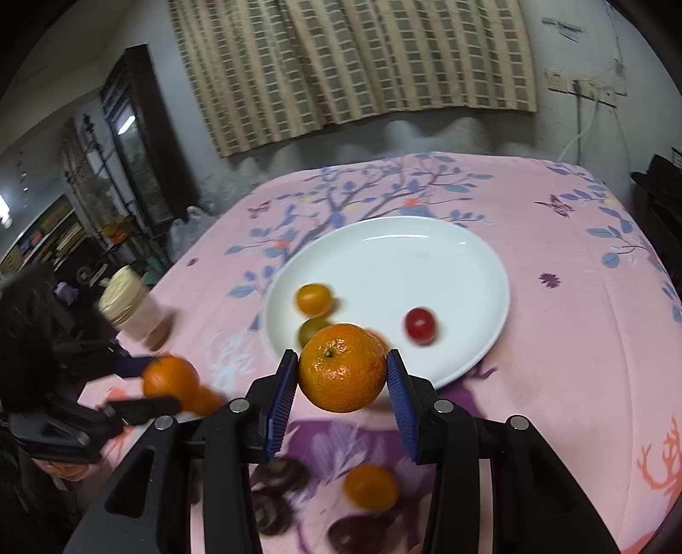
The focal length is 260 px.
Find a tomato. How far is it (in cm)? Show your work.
Location: (420, 322)
Edges: (420, 307), (420, 344)
Span in pixels = 344 - 307 = 37 px
True span ~ 3.2 cm
Depth = focal length * true span / span in pixels = 260 * 3.2 / 37 = 22.5 cm
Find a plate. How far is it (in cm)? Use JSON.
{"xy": [384, 268], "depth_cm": 31.3}
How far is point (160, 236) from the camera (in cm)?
153.3
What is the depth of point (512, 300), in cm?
22.8
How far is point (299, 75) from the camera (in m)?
0.666
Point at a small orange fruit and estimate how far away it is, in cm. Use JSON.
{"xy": [342, 364], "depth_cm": 10.8}
